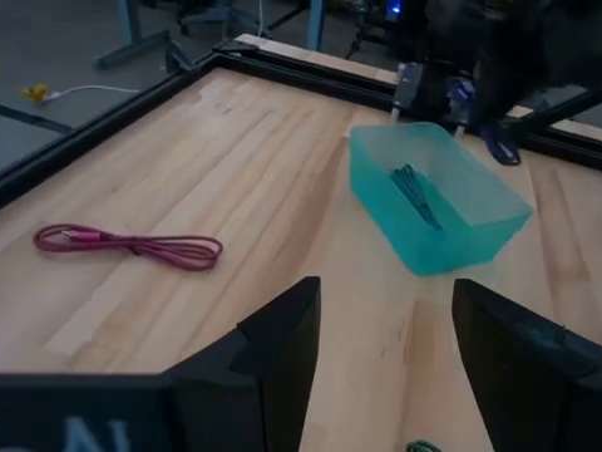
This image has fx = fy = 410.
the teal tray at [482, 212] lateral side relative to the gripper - Right.
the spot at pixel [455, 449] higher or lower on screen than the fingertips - Lower.
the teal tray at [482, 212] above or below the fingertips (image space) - Above.
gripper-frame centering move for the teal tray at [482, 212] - Right by 13.2 cm / down by 8.3 cm.
